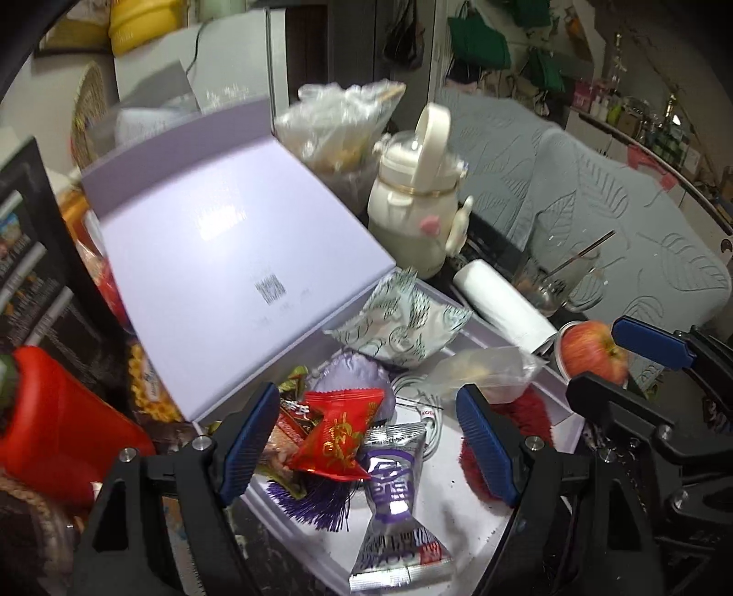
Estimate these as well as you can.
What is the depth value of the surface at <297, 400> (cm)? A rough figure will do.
Roughly 20 cm.
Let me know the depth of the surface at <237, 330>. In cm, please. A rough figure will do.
Roughly 19 cm.
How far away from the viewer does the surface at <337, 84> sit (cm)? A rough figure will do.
Roughly 261 cm.
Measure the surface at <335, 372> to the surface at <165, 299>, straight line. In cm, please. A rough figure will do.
Roughly 15 cm.
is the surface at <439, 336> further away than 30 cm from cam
No.
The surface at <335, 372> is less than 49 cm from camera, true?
Yes.
